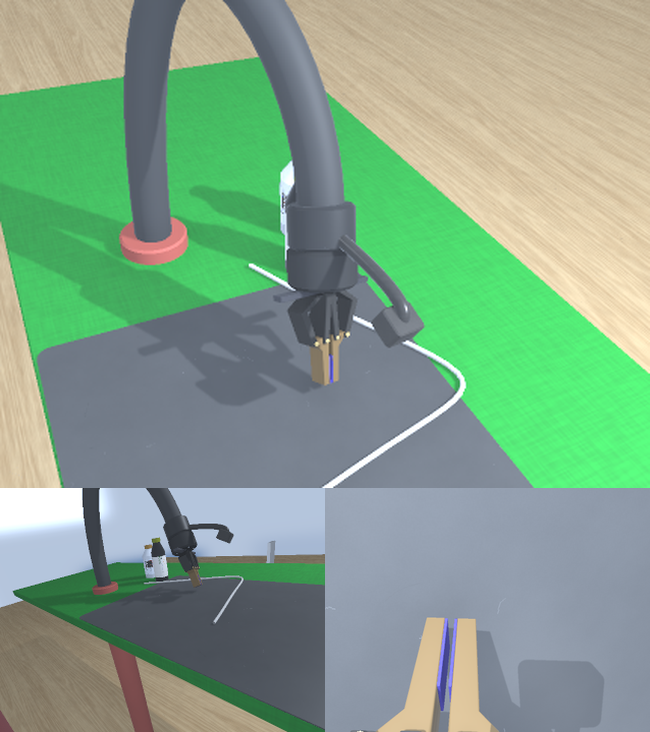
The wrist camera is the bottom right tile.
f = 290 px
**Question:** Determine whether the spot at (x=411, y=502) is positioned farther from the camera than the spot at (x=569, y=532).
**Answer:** no

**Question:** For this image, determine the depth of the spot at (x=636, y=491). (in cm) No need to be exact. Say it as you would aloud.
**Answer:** fourteen centimetres

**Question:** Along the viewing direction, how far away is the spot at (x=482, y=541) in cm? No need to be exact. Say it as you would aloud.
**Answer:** thirteen centimetres

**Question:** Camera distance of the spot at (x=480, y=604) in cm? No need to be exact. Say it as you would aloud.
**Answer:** fourteen centimetres

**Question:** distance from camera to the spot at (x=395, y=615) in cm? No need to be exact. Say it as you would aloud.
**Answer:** thirteen centimetres

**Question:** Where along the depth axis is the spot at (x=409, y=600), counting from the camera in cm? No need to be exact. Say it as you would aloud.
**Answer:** thirteen centimetres

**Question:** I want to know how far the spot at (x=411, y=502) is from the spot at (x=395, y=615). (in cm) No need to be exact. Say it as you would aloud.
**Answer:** five centimetres

